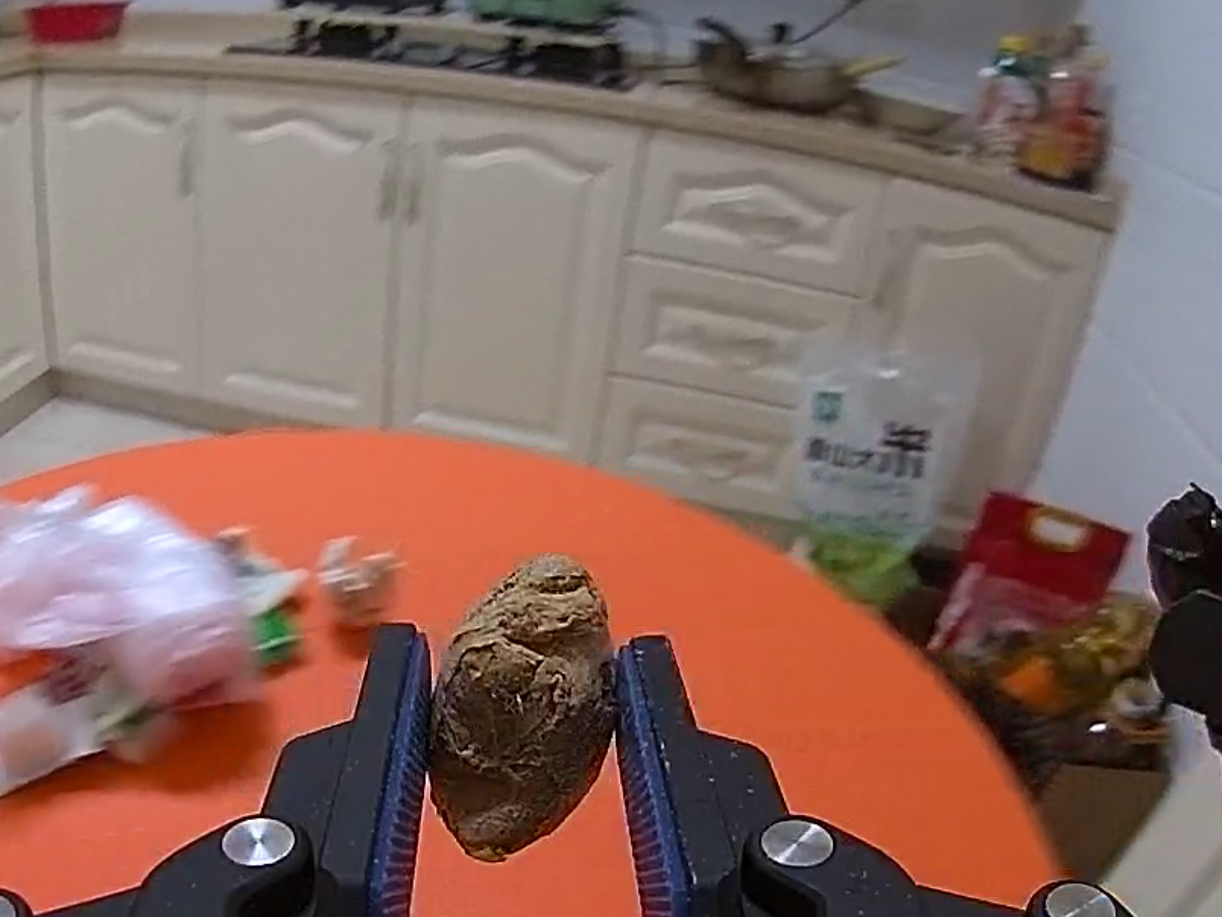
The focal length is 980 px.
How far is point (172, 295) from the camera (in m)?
1.865
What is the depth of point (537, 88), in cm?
155.2
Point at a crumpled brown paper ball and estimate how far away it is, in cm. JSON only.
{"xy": [522, 704], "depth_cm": 11.1}
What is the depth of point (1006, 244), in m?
1.466
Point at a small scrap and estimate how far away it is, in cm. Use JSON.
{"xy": [360, 572], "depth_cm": 40.4}
